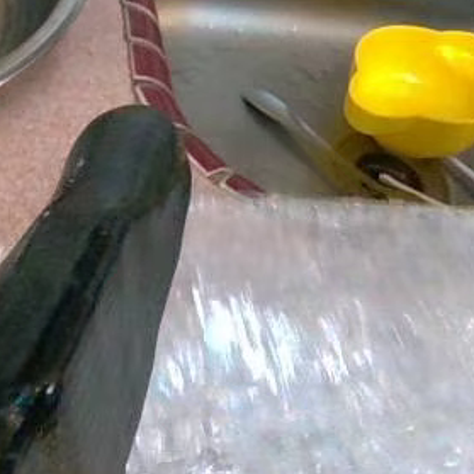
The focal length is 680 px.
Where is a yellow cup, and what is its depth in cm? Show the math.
Position in the image: (427, 87)
Opposite edges: (418, 157), (432, 29)
Apparent span = √((432 − 418)² + (157 − 29)²) = 129 px
Real span ≈ 9.4 cm
Depth = focal length × real span ÷ apparent span = 680 × 9.4 ÷ 129 = 49.6 cm
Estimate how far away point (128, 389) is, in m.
0.074
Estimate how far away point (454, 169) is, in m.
0.489
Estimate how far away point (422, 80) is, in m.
0.479
